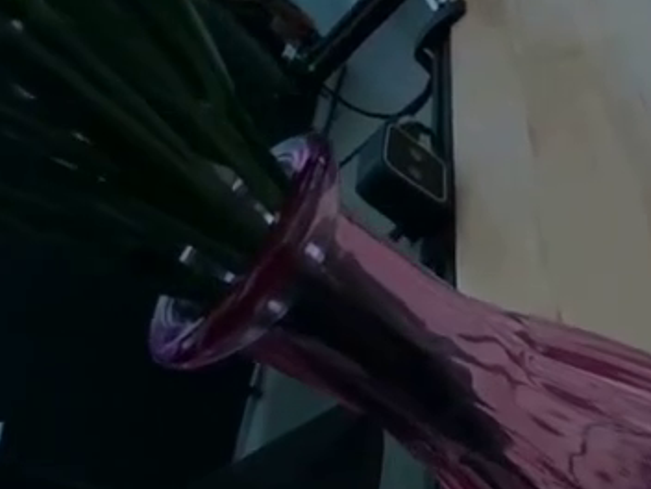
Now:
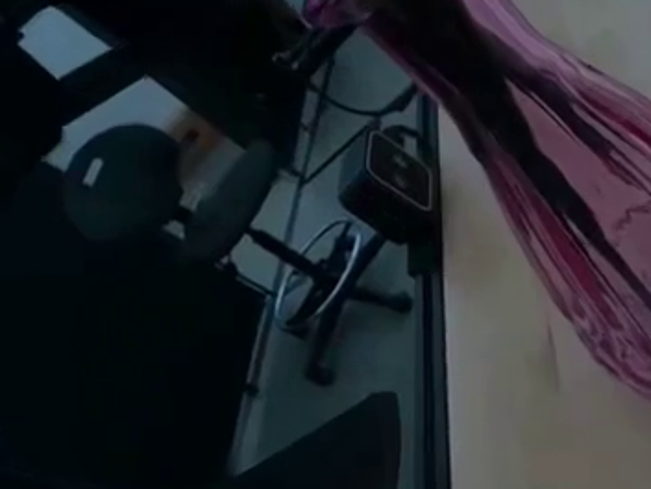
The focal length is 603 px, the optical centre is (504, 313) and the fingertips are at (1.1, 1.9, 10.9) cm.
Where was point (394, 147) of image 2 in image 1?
[410, 141]
